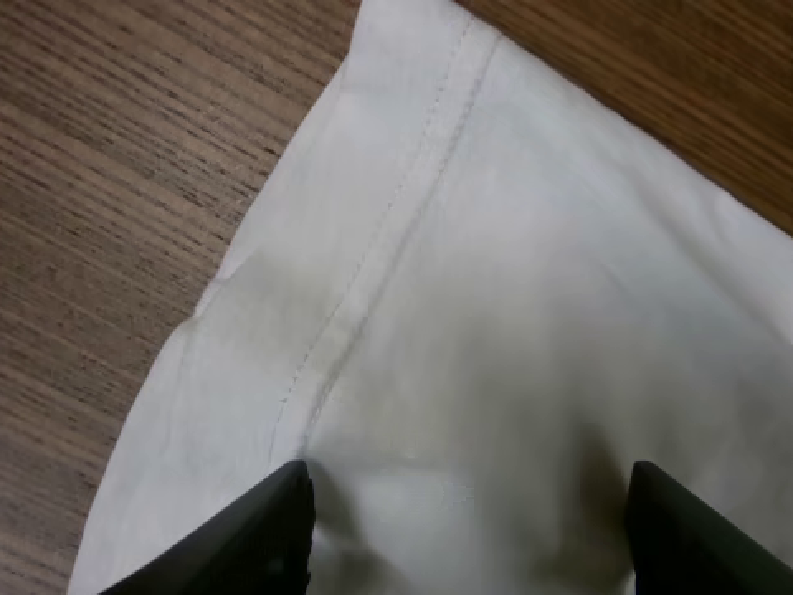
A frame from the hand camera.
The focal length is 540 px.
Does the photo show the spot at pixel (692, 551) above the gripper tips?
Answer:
no
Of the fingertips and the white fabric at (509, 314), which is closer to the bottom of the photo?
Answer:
the fingertips
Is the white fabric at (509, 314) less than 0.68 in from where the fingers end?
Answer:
no
